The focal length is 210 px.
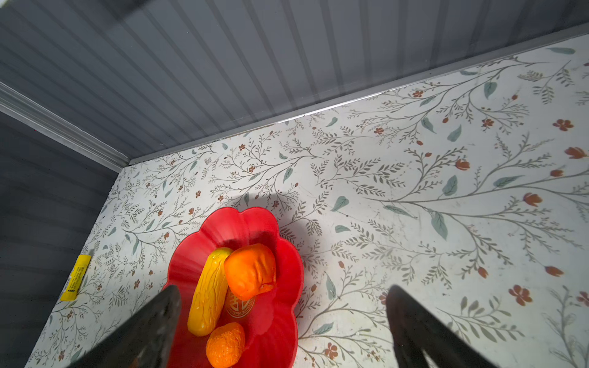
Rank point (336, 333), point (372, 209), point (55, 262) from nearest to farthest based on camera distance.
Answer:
1. point (336, 333)
2. point (372, 209)
3. point (55, 262)

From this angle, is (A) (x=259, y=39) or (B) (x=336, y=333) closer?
(B) (x=336, y=333)

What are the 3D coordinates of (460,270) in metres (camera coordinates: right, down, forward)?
(0.204, 0.099, 0.238)

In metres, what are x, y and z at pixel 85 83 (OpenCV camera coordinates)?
(-0.470, -0.211, 0.487)

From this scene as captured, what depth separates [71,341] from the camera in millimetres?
439

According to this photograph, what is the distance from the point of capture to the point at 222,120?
561 millimetres

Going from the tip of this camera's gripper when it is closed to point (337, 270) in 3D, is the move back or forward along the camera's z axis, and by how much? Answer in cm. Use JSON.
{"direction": "forward", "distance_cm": 19.7}

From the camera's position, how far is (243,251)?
28.7cm

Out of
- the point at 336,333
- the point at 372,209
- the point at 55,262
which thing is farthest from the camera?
the point at 55,262

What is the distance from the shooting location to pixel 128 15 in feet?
1.178

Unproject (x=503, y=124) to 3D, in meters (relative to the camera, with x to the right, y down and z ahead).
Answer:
(0.306, -0.072, 0.288)

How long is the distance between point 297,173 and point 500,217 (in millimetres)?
281

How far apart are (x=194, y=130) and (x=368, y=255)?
54.3 centimetres

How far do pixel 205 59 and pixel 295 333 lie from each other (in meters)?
0.463

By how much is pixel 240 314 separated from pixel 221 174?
27.5 centimetres

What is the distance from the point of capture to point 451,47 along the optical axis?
1.198 ft

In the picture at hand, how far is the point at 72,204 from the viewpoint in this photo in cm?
61.6

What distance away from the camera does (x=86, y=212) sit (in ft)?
2.114

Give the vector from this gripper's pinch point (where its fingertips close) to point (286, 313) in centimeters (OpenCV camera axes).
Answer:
(0.4, 11.1, 16.9)

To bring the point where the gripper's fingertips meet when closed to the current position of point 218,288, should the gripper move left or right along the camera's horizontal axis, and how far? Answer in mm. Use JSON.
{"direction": "left", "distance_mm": 101}

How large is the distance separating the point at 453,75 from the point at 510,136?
0.442ft

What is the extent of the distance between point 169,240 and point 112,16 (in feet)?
1.338

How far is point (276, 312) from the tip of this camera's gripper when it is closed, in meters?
0.237

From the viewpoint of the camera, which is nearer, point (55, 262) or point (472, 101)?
point (472, 101)

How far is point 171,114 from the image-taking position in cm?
55.3

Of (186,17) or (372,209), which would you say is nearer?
(372,209)

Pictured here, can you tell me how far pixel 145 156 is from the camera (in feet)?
2.326
